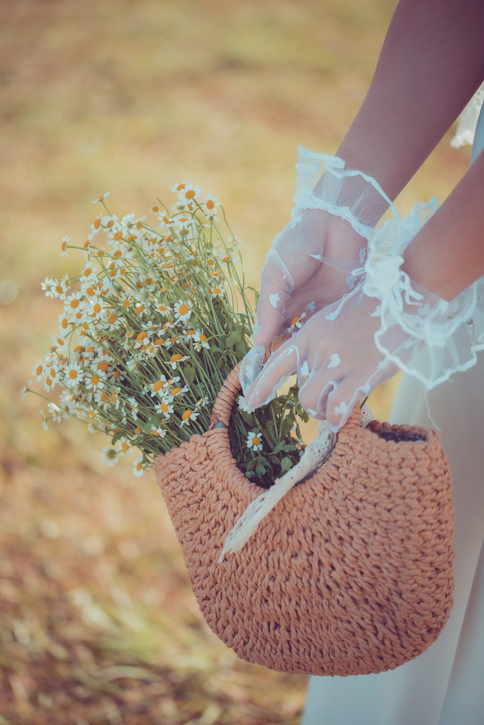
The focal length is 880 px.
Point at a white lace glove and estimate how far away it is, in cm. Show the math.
Location: (317, 244)
Endpoints: (264, 344), (352, 170)
Size in the image = sqrt((352 - 264)^2 + (344 - 170)^2) = 195 px
Real size ≈ 19.0 cm
Depth = focal length * real size / size in the image = 880 * 19.0 / 195 = 85.7 cm
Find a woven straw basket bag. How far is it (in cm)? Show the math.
Location: (320, 548)
Endpoints: (169, 510), (450, 583)
Size in the image = sqrt((450 - 169)^2 + (583 - 510)^2) = 290 px
Real size ≈ 25.7 cm
Depth = focal length * real size / size in the image = 880 * 25.7 / 290 = 78.0 cm
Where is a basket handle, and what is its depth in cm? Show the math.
Location: (236, 387)
Endpoints: (208, 429), (278, 335)
Size in the image = sqrt((278 - 208)^2 + (429 - 335)^2) = 117 px
Real size ≈ 11.2 cm
Depth = focal length * real size / size in the image = 880 * 11.2 / 117 = 84.2 cm
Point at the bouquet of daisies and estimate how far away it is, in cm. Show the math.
Location: (159, 339)
Endpoints: (103, 195), (264, 486)
Size in the image = sqrt((264 - 103)^2 + (486 - 195)^2) = 333 px
Real size ≈ 33.7 cm
Depth = focal length * real size / size in the image = 880 * 33.7 / 333 = 89.1 cm
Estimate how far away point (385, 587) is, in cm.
75.1
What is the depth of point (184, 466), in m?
0.844
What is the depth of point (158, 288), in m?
0.888
